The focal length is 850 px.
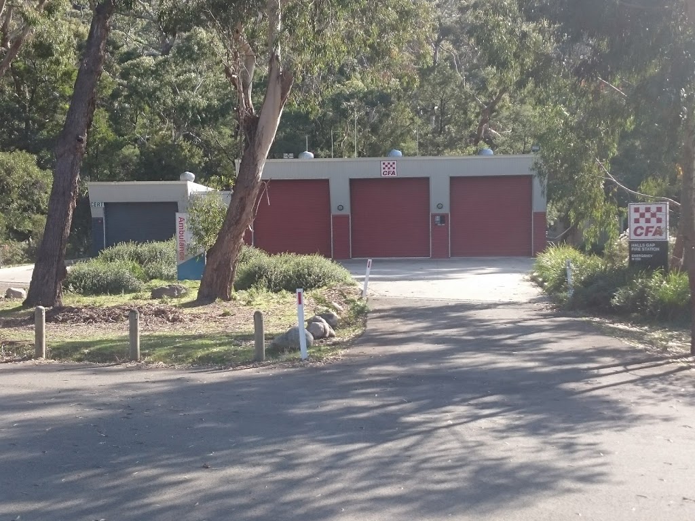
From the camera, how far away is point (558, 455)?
294 inches

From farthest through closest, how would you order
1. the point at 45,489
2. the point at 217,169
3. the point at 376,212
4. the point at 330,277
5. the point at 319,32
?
the point at 217,169, the point at 376,212, the point at 330,277, the point at 319,32, the point at 45,489

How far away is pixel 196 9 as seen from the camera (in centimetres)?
1750

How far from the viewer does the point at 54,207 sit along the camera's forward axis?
18.7 meters

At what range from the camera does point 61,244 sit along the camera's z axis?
18.8 metres

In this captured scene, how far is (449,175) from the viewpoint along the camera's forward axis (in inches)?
1499

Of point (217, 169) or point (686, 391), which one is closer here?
point (686, 391)

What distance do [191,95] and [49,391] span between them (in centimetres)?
3087

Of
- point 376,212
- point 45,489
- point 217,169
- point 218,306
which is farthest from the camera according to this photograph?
point 217,169

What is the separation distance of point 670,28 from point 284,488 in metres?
10.6

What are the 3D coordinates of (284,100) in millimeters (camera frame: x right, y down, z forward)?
(-1449, -3651, 19344)

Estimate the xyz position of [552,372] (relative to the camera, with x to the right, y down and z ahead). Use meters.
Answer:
(2.78, 1.52, 11.50)

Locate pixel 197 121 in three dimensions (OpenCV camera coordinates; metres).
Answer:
(-7.95, -7.41, 44.97)

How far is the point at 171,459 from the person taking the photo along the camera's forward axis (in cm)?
739

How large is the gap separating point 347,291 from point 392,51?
653 cm

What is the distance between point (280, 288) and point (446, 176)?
16.5 meters

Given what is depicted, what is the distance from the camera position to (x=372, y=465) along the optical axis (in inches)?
283

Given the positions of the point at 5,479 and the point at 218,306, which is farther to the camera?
the point at 218,306

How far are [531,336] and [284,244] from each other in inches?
981

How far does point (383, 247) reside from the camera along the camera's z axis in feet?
128

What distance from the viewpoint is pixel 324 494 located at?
6406 mm

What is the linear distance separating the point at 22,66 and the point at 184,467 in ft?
92.7

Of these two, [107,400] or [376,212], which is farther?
[376,212]
